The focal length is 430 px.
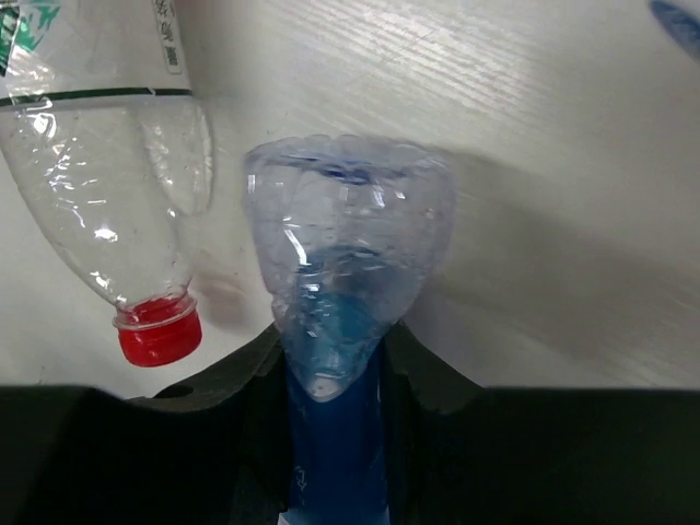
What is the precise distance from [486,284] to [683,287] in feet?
0.185

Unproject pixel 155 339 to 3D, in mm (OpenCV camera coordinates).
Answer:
(-81, 32, 169)

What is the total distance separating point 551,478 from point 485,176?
4.64 inches

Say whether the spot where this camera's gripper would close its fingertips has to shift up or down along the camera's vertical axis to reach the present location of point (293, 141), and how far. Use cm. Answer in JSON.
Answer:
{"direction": "up", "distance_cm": 6.2}

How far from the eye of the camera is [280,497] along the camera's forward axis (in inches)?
3.74

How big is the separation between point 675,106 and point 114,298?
0.192m

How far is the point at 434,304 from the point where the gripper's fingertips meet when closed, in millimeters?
35

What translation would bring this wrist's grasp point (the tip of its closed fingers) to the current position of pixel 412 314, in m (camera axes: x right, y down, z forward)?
(0.026, 0.002, 0.015)

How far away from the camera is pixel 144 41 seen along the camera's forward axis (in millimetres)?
133

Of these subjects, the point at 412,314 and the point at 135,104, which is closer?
the point at 135,104

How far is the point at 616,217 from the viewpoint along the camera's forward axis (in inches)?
4.93

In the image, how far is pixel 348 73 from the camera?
143 mm

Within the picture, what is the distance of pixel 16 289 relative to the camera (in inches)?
11.05

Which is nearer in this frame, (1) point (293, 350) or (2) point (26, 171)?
(1) point (293, 350)

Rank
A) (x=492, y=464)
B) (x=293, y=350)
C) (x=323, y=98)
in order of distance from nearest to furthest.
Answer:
(x=492, y=464) < (x=293, y=350) < (x=323, y=98)

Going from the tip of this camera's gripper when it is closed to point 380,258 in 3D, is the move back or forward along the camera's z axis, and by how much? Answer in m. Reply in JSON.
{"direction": "back", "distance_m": 0.034}

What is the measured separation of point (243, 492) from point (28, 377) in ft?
1.115

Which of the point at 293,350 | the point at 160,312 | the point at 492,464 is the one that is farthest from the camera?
the point at 160,312

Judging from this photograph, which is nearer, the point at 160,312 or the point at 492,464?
the point at 492,464

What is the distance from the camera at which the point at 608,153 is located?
0.396ft

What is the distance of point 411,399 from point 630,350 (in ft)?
0.335

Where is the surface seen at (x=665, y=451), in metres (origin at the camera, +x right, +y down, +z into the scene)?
(0.022, 0.014, 0.031)

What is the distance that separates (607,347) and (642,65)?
84mm

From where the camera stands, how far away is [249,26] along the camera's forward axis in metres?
0.152

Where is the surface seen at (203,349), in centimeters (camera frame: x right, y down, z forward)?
(-8.1, 4.7, 22.2)

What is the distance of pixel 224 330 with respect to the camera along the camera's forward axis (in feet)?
0.692

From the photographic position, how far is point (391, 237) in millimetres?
117
